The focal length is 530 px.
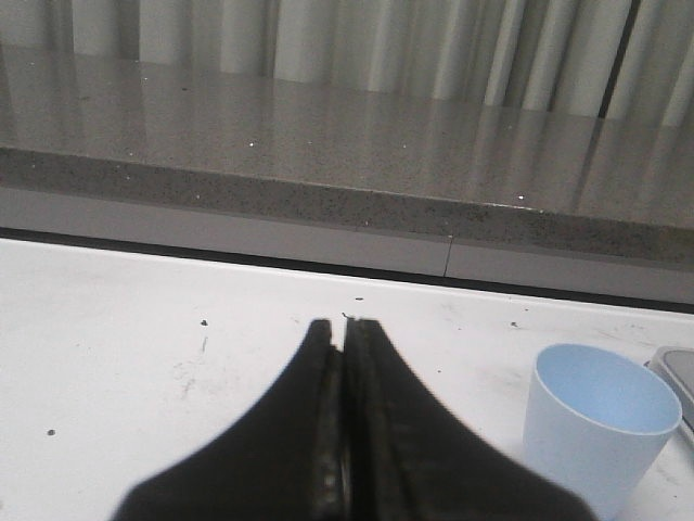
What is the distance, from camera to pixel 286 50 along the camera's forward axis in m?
1.091

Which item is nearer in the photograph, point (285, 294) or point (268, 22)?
point (285, 294)

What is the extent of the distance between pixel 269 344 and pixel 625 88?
38.80 inches

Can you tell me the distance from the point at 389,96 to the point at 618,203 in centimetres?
58.6

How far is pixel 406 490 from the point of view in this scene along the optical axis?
0.061m

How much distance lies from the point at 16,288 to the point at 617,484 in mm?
473

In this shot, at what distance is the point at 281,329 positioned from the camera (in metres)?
0.452

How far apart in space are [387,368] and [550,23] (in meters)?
1.116

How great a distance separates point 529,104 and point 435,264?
696mm

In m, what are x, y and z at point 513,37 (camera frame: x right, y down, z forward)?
(0.326, -0.392, 1.056)

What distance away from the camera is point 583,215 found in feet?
1.696

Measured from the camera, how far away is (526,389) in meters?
0.416

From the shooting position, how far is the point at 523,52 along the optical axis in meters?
1.091

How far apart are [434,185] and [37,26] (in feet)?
3.226

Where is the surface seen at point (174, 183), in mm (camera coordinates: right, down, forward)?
(-169, -51, 519)

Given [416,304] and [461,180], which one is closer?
[416,304]

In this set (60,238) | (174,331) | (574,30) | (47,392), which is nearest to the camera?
(47,392)

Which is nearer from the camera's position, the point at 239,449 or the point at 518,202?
the point at 239,449

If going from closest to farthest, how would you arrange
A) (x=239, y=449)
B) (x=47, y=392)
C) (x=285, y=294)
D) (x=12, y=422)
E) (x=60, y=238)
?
(x=239, y=449)
(x=12, y=422)
(x=47, y=392)
(x=285, y=294)
(x=60, y=238)

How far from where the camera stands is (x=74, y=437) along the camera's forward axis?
0.324 metres

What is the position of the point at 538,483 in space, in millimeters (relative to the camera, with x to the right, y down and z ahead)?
(22, 28, 62)

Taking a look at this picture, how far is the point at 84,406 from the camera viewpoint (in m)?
0.348

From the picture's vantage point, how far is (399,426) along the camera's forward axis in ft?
0.247
